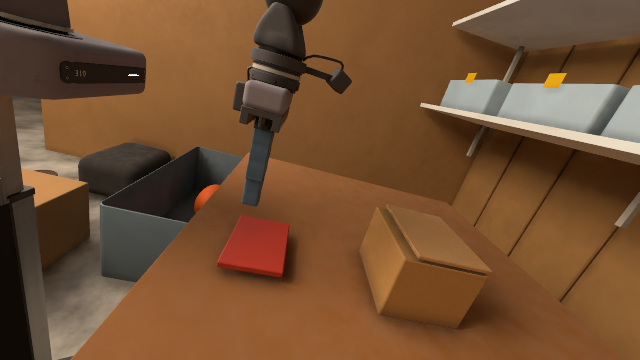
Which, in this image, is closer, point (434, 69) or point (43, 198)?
point (43, 198)

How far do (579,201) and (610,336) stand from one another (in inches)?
26.49

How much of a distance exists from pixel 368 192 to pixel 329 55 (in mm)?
1450

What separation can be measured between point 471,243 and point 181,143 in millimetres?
2241

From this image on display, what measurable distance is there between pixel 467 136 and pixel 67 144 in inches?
136.01

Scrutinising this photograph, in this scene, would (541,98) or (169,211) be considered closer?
(541,98)

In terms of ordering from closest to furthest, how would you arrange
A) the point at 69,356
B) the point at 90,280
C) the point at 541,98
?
1. the point at 69,356
2. the point at 541,98
3. the point at 90,280

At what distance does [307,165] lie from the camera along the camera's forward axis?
2.334 metres

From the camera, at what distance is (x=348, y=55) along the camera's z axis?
202.6cm

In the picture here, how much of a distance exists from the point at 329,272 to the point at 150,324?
0.962 ft

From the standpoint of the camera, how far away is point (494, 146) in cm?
218.4

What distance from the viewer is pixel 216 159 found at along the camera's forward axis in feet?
7.089

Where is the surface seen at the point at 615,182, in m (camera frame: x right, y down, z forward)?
(1.521, 0.013, 1.328)

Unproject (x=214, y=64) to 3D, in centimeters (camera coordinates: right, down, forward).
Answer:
(-82.3, -90.1, 201.2)

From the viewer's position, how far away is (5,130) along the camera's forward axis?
18.84 inches

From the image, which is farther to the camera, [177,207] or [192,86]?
[192,86]

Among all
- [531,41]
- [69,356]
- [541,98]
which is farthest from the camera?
[531,41]

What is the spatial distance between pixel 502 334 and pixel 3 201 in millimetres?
983

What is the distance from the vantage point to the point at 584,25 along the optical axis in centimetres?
136.8

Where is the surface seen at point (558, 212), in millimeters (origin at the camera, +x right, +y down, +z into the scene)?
(1443, 197, 1561)

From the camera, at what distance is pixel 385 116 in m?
2.206

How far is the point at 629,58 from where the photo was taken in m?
1.399

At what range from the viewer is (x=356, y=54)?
202.6cm
